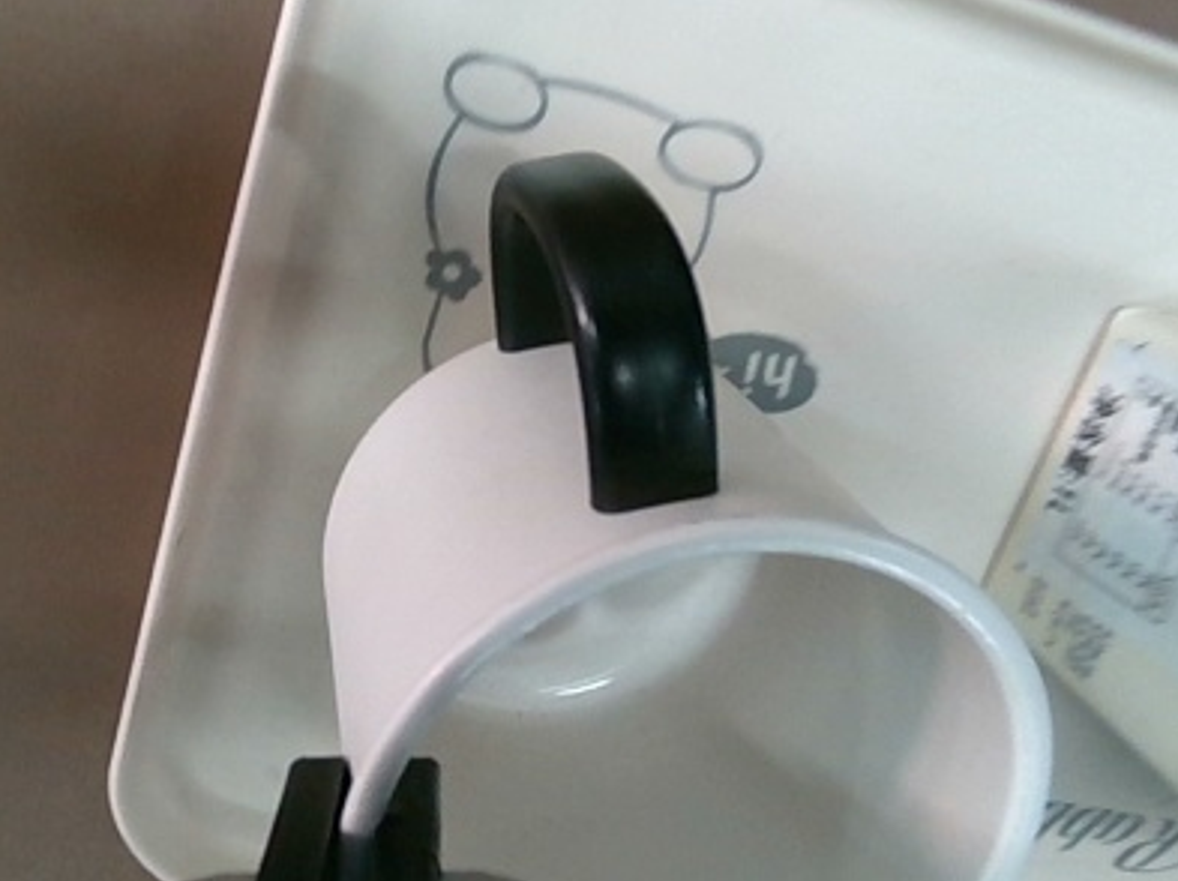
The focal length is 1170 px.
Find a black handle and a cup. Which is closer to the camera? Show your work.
Black handle: pixel (586, 256), depth ≈ 13.3 cm
Cup: pixel (705, 699), depth ≈ 21.3 cm
Comparison: 13.3 < 21.3
Closer to the camera: black handle
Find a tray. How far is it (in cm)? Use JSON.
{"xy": [918, 166], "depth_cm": 21.5}
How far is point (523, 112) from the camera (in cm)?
20.2
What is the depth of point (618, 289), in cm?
13.1
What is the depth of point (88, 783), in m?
0.244
